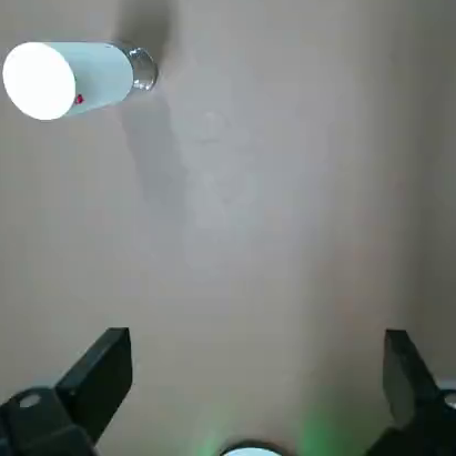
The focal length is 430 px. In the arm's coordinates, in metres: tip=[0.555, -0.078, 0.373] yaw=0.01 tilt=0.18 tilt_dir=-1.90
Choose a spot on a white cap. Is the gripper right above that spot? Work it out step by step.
White cap: at (39, 78)
Going straight down, the gripper lands at: (301, 145)
Gap right in the picture ≈ -0.197 m
Gap up in the picture ≈ 0.086 m
Picture right, in the arm's axes = (cos(yaw), sin(yaw)) = (cos(0.01), sin(0.01)) = (1.000, 0.010)
Picture up, in the arm's axes = (-sin(yaw), cos(yaw)) = (-0.010, 1.000)
Move = gap right × picture right + gap up × picture up = -0.197 × (1.000, 0.010) + 0.086 × (-0.010, 1.000) = (-0.198, 0.084) m
Target = tip + move = (0.555, -0.078) + (-0.198, 0.084) = (0.357, 0.006) m
Distance to move = √((-0.198)² + 0.084²) = 0.215 m
Lined up (within 0.02 m)? 0.215 ≥ 0.02, so no
